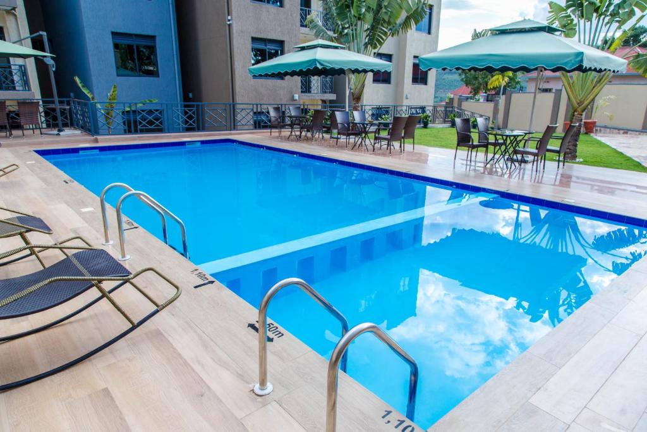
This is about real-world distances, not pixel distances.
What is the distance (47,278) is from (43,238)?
7.22ft

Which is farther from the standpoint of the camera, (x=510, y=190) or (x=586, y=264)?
(x=510, y=190)

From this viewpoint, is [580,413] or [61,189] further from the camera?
[61,189]

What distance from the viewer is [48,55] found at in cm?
1074

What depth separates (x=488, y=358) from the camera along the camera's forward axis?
3.23m

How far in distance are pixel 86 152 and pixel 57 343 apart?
9.78m

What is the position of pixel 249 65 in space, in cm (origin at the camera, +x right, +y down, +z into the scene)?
(-277, -566, 1554)

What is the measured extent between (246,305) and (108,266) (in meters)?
0.98

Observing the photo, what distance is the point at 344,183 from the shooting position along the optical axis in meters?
8.51

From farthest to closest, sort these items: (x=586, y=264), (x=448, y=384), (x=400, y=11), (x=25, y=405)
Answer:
(x=400, y=11)
(x=586, y=264)
(x=448, y=384)
(x=25, y=405)

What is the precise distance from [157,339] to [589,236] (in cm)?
559

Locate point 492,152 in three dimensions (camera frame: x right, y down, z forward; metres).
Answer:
(4.76, -1.80, 11.63)

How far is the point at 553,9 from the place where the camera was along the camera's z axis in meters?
10.5

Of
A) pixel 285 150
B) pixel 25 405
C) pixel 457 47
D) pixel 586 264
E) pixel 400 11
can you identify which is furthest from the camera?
pixel 400 11

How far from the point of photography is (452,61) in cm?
857

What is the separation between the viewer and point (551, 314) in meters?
3.83

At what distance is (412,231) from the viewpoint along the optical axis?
5898mm

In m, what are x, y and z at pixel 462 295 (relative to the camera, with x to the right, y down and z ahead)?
(1.40, 0.80, 4.17)

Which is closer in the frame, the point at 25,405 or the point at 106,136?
the point at 25,405

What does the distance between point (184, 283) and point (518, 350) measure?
2770mm

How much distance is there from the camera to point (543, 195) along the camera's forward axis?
21.8 feet

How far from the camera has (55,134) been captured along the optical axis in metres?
12.4

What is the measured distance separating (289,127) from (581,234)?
37.6 ft
